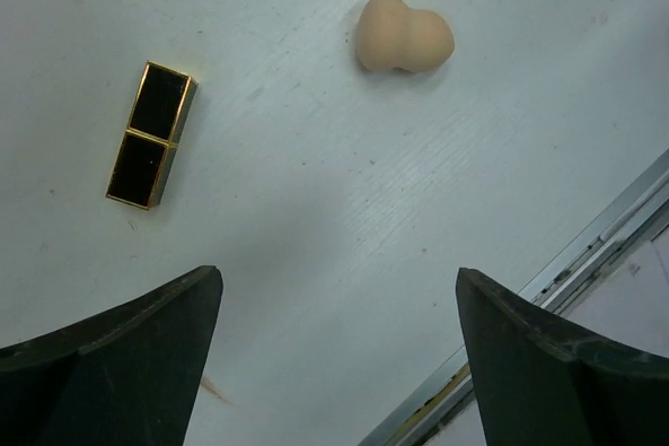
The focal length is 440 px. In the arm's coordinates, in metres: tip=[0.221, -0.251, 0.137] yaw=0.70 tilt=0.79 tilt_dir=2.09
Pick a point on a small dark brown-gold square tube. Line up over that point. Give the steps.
Small dark brown-gold square tube: pixel (166, 90)
Spot straight below the gripper: (310, 234)
Error right in the image ≈ -0.075 m
Error up in the image ≈ 0.079 m
Image right, in the arm's axes = (cos(yaw), sin(yaw)) = (cos(0.70), sin(0.70)) = (0.765, 0.644)
Image up, in the arm's axes = (-sin(yaw), cos(yaw)) = (-0.644, 0.765)
Move = error right × image right + error up × image up = -0.075 × (0.765, 0.644) + 0.079 × (-0.644, 0.765) = (-0.108, 0.012) m
New position = tip + move = (0.221, -0.251) + (-0.108, 0.012) = (0.113, -0.239) m
Length of the move = √((-0.108)² + 0.012²) = 0.109 m
Lined up already (within 0.02 m)? 0.109 ≥ 0.02, so no
